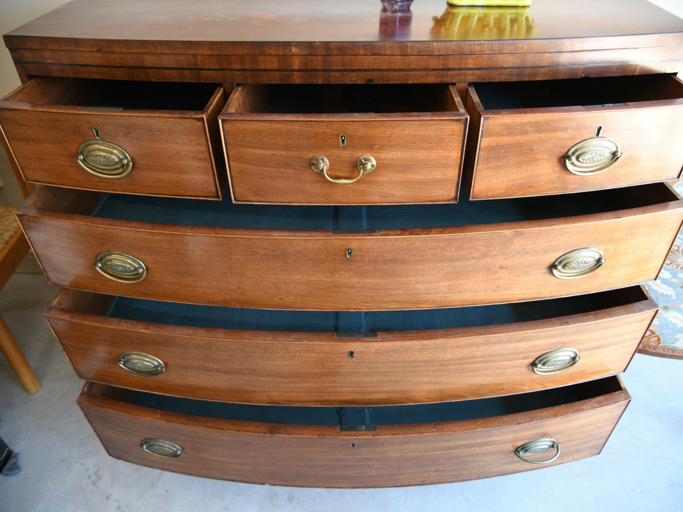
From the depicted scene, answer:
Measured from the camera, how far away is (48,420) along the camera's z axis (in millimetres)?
1334

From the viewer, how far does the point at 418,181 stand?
2.29ft

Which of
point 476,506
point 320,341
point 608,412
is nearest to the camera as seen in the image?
point 320,341

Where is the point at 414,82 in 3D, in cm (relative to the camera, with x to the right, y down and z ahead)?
(10, -25, 70)

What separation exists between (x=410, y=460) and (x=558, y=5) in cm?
89

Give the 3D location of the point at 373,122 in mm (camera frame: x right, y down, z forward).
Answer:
(41, -171, 635)

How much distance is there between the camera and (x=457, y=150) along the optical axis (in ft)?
2.19

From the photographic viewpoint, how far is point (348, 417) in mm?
1070

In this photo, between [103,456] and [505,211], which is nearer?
[505,211]

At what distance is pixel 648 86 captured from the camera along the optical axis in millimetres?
816

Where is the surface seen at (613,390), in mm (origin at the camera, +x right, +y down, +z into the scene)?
(557, 275, 1009)

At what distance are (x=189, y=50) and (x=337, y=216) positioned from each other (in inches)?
14.0

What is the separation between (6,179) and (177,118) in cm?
132

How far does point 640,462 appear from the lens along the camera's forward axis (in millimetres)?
1225

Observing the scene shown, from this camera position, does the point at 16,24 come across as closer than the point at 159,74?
No

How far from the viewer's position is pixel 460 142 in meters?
0.66

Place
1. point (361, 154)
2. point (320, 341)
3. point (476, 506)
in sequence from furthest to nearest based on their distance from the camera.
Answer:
point (476, 506)
point (320, 341)
point (361, 154)

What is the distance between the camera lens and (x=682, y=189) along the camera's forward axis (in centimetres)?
118

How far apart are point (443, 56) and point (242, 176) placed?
1.07 ft

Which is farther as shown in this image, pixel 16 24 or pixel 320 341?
pixel 16 24

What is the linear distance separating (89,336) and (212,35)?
21.9 inches

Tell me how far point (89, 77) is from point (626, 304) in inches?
38.9

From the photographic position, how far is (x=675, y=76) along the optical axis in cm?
77
